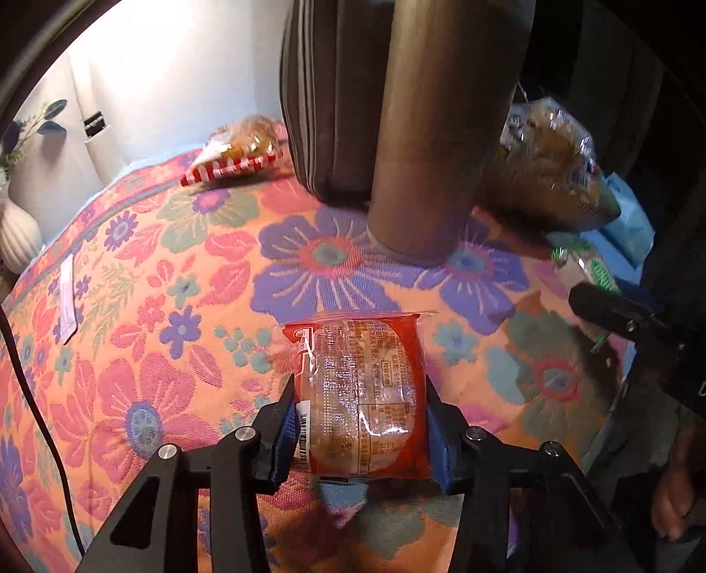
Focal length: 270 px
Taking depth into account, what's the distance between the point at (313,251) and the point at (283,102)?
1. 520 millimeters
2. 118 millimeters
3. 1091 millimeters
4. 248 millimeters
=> 2
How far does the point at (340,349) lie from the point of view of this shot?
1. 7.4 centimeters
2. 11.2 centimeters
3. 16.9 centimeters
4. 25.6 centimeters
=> 2
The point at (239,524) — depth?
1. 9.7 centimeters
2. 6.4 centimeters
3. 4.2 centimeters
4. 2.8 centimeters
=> 3
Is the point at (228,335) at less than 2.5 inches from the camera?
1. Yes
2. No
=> 2
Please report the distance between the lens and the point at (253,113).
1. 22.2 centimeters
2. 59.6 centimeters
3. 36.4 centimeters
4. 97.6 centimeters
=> 3
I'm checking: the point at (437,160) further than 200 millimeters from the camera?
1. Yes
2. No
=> 2
